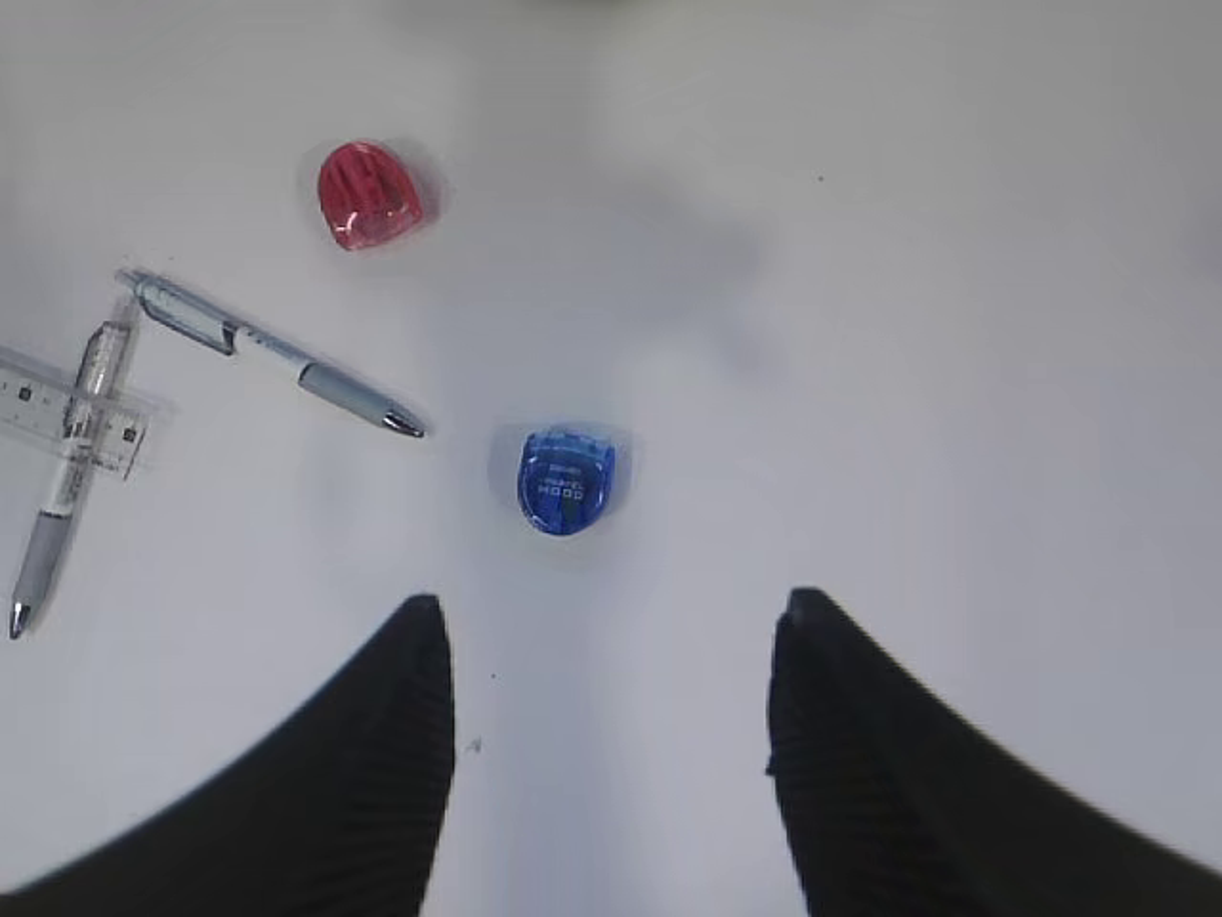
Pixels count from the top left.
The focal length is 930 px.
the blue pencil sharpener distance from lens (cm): 37.0
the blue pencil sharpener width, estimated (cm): 3.8
